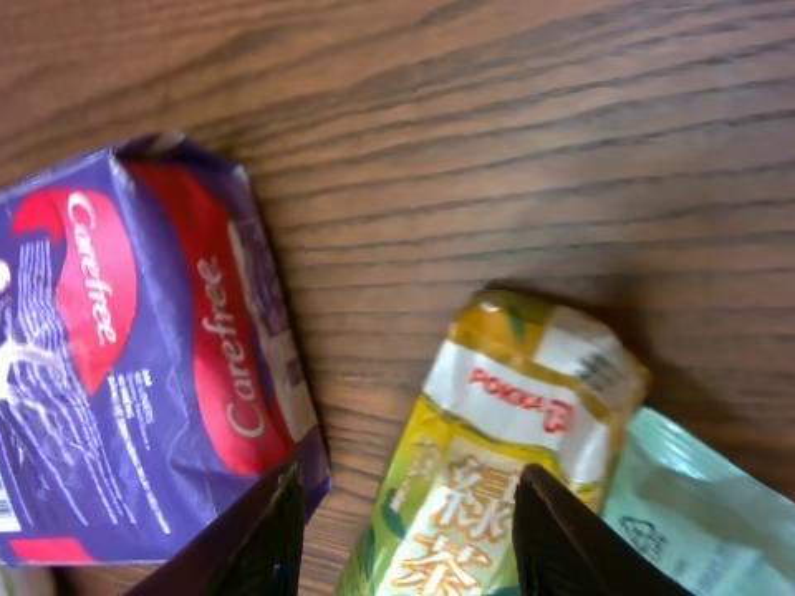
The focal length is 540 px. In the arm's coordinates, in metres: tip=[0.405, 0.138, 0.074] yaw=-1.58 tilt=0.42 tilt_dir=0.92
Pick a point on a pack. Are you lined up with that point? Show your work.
Pack: pixel (544, 389)
Where the gripper would land: (455, 419)
Error right in the picture ~ 0.019 m
Error up in the picture ~ 0.008 m
Picture right, in the arm's axes = (cos(yaw), sin(yaw)) = (cos(-1.58), sin(-1.58)) = (-0.009, -1.000)
Picture up, in the arm's axes = (-sin(yaw), cos(yaw)) = (1.000, -0.009)
Move = error right * picture right + error up * picture up = 0.019 * (-0.009, -1.000) + 0.008 * (1.000, -0.009) = (0.008, -0.019) m
New position = tip + move = (0.405, 0.138) + (0.008, -0.019) = (0.413, 0.119) m
Length of the move = sqrt(0.008**2 + (-0.019)**2) = 0.021 m
Lined up (within 0.02 m)? 0.021 >= 0.02, so no
